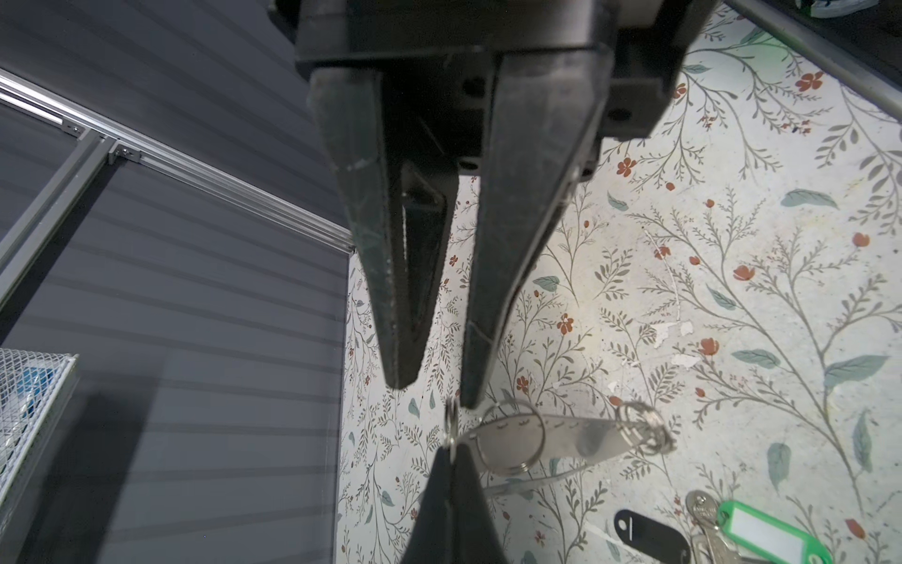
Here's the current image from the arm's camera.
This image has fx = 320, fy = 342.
Should someone push the black-fob key at (646, 535) rightward, as the camera sees it, to bring it within the gripper's reach?
=> no
Suppose a sheet of paper hides the photo's left half. Would most of the green plastic tag at (753, 529) be hidden?
=> no
